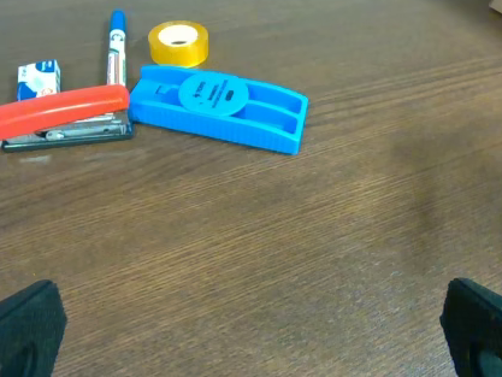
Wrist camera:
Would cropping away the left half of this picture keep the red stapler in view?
no
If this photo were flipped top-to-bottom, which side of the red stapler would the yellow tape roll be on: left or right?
right
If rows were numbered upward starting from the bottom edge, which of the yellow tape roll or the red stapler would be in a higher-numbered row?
the yellow tape roll
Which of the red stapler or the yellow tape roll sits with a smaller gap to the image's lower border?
the red stapler
